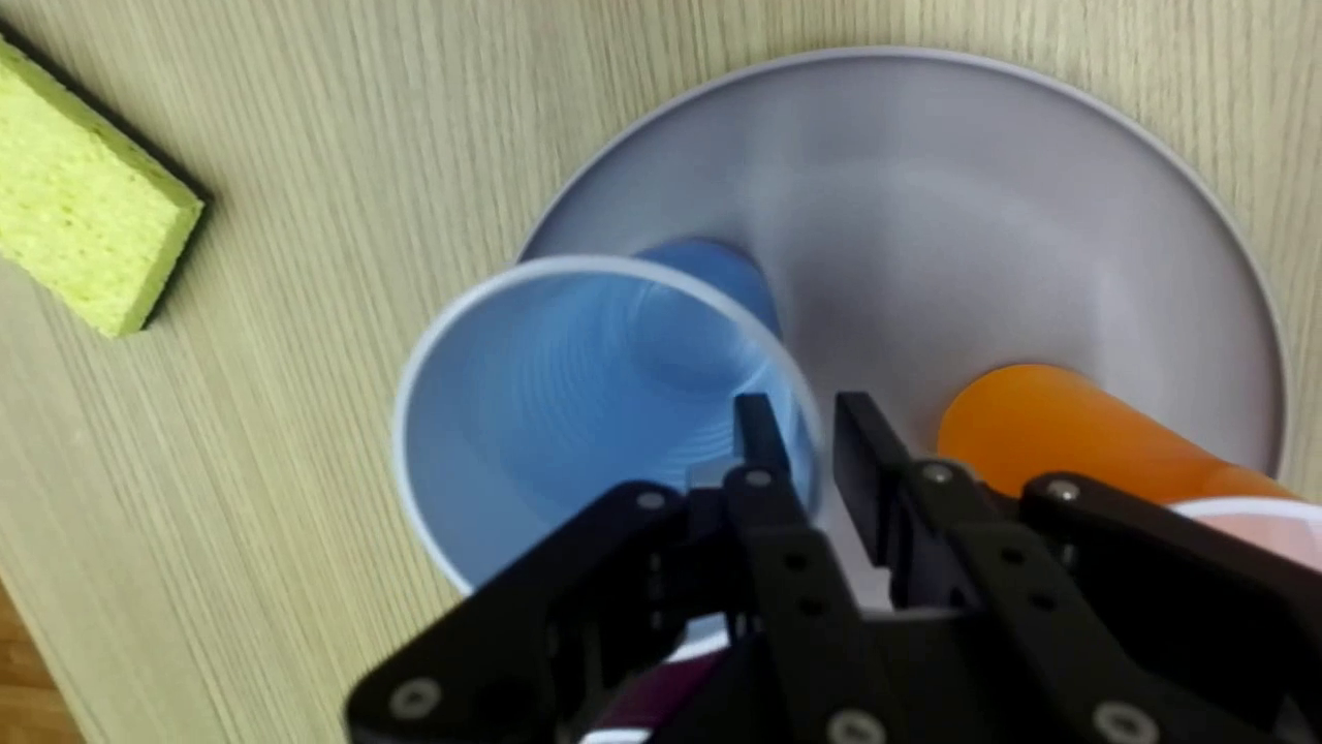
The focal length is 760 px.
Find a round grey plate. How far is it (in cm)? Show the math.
Position in the image: (979, 230)
Endpoints: (648, 115), (1285, 399)
Size in pixels = √((1285 − 648)² + (399 − 115)²) = 697 px
True size ≈ 22.2 cm
Distance from the camera = focal length × true size ÷ size in pixels = 760 × 22.2 ÷ 697 = 24.2 cm
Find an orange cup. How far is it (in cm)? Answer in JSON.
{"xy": [1035, 422], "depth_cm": 20.6}
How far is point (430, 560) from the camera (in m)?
0.329
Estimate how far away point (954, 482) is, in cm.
12.7
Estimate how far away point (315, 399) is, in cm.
31.2
